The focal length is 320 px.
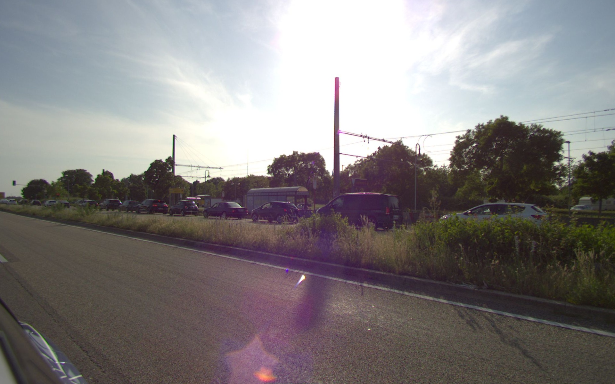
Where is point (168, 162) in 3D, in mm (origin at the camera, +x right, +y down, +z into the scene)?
(-18367, -3777, 43845)

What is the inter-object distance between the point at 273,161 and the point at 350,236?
1781 inches

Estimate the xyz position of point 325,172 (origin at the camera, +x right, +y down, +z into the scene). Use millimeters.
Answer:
(3851, -2970, 53024)

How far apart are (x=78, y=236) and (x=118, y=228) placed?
4.67 feet

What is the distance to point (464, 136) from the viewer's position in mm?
31015

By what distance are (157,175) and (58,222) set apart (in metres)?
22.4

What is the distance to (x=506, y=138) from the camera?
26548mm

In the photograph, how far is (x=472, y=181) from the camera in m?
33.0

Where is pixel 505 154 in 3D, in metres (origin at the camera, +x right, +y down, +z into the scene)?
(17.13, -2.98, 27.04)

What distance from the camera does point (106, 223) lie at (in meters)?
14.9

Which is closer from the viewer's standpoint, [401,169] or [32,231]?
[32,231]

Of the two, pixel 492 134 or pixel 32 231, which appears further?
pixel 492 134

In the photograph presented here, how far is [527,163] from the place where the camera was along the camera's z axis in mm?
25390

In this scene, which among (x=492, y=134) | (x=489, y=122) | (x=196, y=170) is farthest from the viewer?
(x=196, y=170)

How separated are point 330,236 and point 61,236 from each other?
11.9 m

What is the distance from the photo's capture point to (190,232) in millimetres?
10139

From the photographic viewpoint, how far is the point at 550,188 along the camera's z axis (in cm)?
3585

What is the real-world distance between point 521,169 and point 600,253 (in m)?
25.1

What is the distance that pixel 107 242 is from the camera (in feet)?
36.1

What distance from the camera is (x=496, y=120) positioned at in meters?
27.7

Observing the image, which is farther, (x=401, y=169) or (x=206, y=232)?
(x=401, y=169)

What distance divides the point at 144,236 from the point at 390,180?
1177 inches

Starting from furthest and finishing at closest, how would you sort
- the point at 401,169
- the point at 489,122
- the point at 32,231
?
the point at 401,169 → the point at 489,122 → the point at 32,231
